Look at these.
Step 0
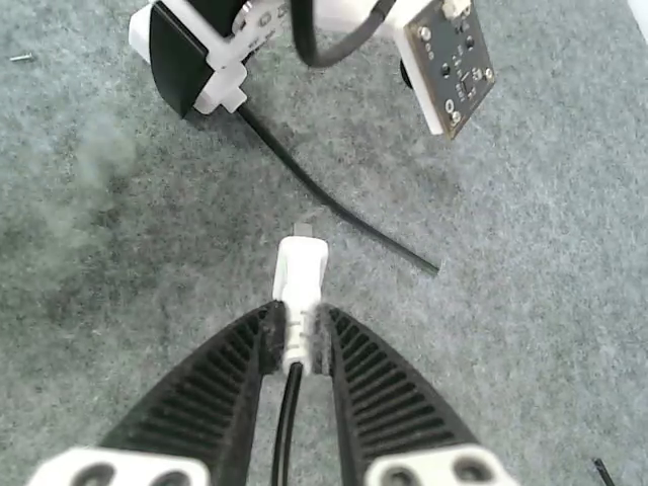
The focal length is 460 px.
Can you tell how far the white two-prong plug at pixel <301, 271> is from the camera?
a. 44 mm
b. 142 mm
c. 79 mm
b
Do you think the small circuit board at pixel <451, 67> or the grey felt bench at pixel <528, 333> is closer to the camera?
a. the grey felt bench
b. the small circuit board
b
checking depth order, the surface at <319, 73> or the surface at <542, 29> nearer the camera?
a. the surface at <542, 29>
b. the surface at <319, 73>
b
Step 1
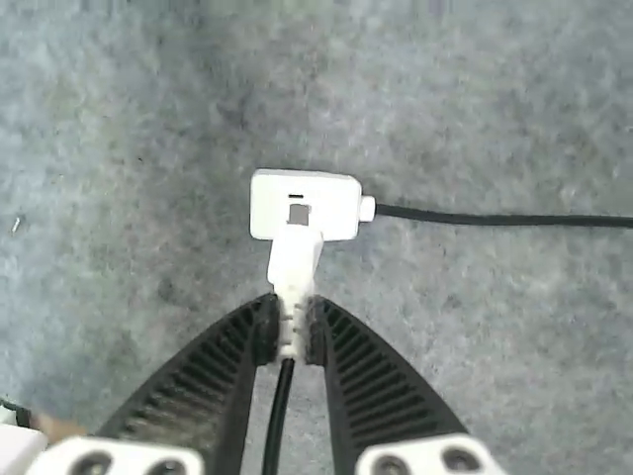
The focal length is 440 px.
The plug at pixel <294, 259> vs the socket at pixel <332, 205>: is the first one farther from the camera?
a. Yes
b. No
b
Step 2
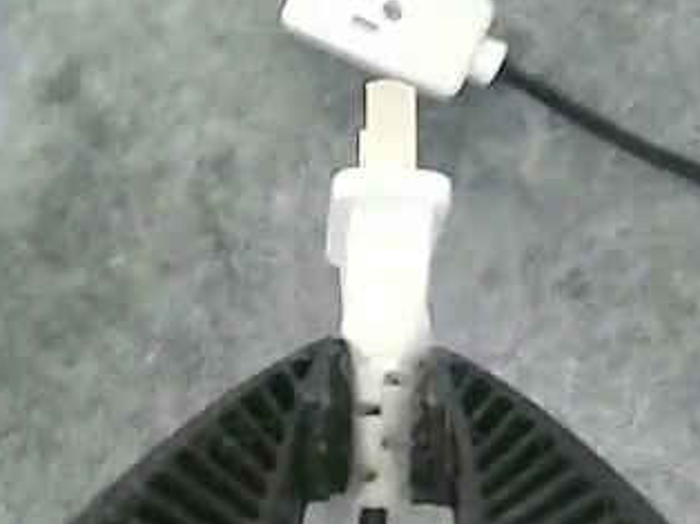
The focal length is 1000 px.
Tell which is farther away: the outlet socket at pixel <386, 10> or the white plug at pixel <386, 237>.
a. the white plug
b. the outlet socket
b
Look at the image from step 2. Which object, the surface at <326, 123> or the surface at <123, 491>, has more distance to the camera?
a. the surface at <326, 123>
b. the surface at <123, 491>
a
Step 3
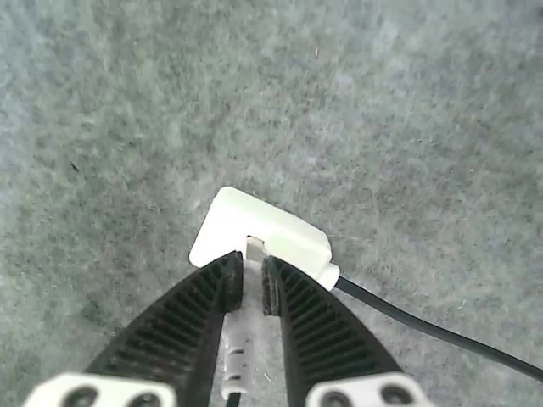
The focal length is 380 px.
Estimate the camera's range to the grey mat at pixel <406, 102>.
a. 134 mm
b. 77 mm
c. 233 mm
a
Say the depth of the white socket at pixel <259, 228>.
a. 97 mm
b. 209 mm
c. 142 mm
c
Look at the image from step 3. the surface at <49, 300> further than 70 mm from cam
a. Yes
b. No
a
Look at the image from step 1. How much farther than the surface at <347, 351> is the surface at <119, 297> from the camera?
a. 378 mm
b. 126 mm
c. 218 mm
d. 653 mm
b
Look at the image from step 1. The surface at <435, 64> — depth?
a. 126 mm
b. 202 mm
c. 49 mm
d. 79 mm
b
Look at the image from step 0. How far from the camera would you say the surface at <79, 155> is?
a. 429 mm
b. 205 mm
b
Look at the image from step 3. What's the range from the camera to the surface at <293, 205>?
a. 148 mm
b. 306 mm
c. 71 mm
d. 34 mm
a
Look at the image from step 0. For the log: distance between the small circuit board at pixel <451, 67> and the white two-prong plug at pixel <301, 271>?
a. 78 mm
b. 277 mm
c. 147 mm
a
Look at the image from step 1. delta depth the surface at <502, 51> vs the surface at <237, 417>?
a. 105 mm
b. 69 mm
a
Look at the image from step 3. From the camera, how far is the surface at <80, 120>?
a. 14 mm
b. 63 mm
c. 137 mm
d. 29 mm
c
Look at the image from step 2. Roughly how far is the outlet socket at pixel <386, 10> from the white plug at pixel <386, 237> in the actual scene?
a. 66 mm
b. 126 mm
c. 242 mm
b
